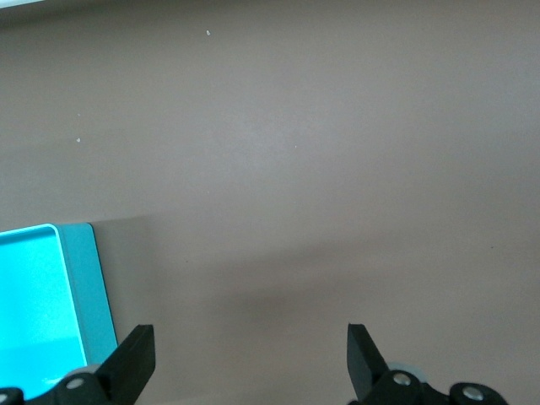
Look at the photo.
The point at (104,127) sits 548 millimetres from the camera.
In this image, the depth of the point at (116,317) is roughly 573 millimetres.
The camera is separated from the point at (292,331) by 570 millimetres.
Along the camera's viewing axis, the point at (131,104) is 544 millimetres out.
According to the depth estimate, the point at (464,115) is 538 millimetres from the camera.
